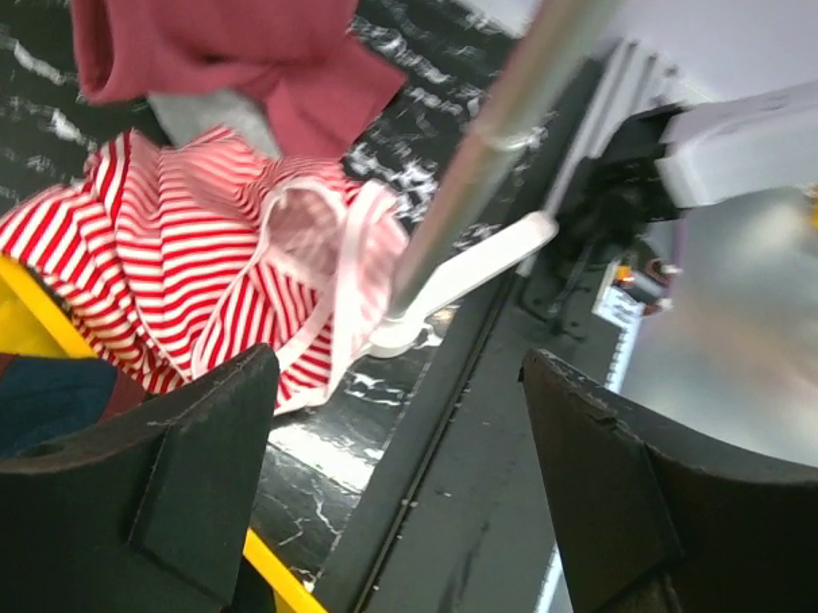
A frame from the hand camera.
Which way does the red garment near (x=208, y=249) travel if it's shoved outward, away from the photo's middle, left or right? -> left
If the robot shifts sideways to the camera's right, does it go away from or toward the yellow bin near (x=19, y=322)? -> away from
